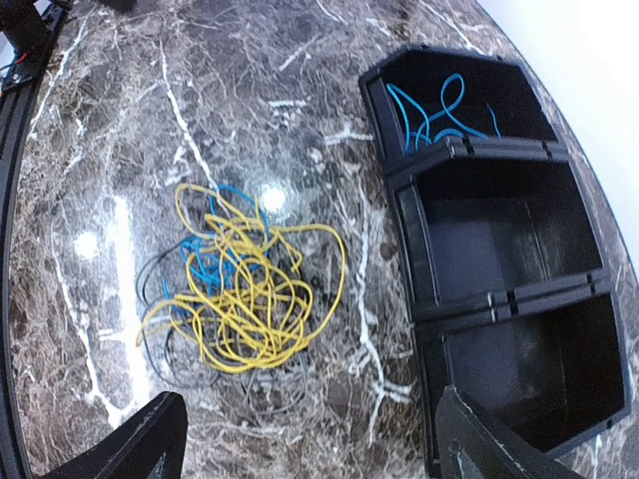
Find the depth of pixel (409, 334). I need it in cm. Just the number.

26.4

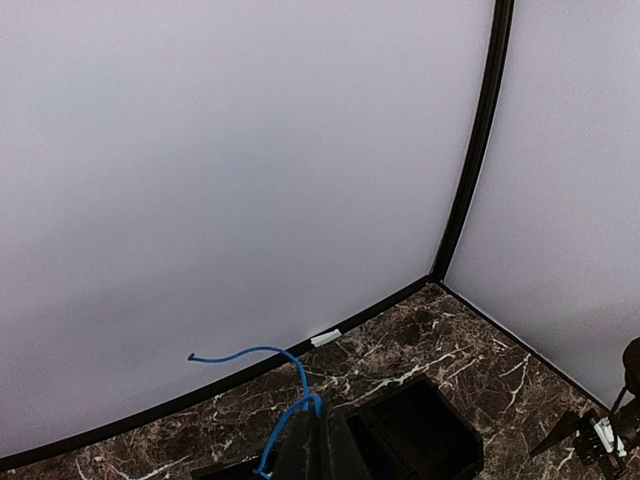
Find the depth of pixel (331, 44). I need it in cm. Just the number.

37.2

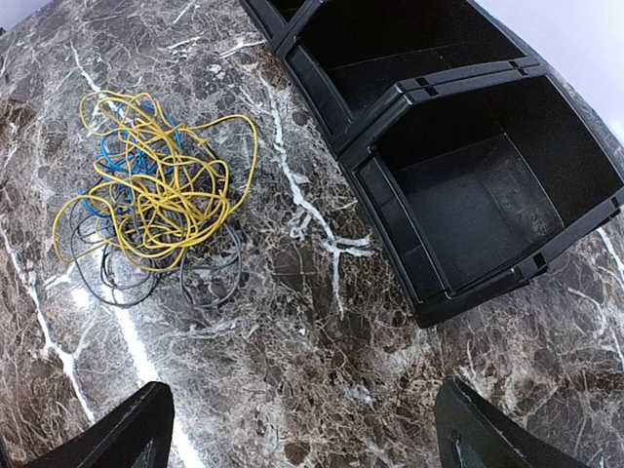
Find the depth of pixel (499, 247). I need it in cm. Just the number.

22.1

